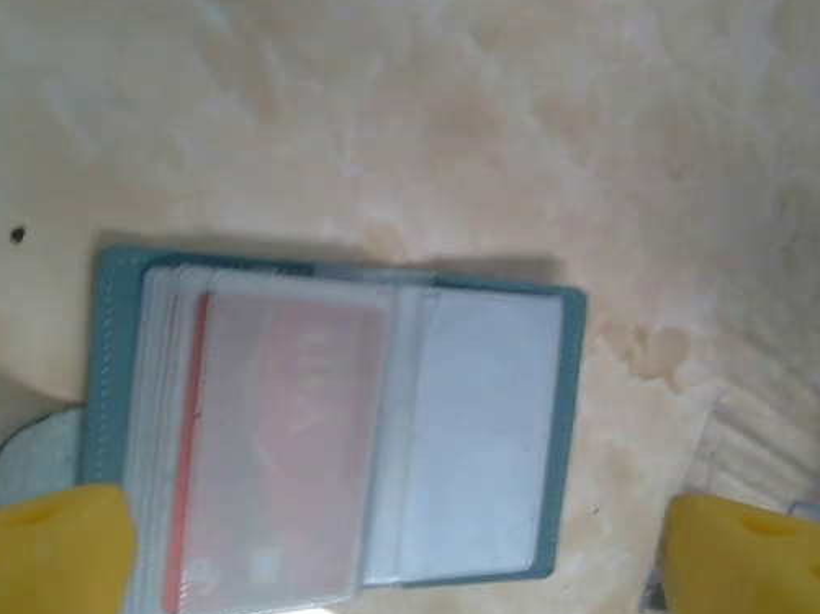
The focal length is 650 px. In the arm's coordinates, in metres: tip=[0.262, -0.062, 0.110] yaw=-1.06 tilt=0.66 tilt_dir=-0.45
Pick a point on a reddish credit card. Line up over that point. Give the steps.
Reddish credit card: pixel (288, 446)
Where the gripper would land: (214, 391)
Error right in the image ≈ 0.021 m
Error up in the image ≈ -0.018 m
Image right, in the arm's axes = (cos(yaw), sin(yaw)) = (cos(-1.06), sin(-1.06)) = (0.489, -0.872)
Image up, in the arm's axes = (-sin(yaw), cos(yaw)) = (0.872, 0.489)
Move = error right × image right + error up × image up = 0.021 × (0.489, -0.872) + (-0.018) × (0.872, 0.489) = (-0.005, -0.027) m
Goal = tip + move = (0.262, -0.062) + (-0.005, -0.027) = (0.257, -0.089) m
Length of the move = √((-0.005)² + (-0.027)²) = 0.027 m
Lined up to begin with (within 0.02 m)? 0.027 ≥ 0.02, so no
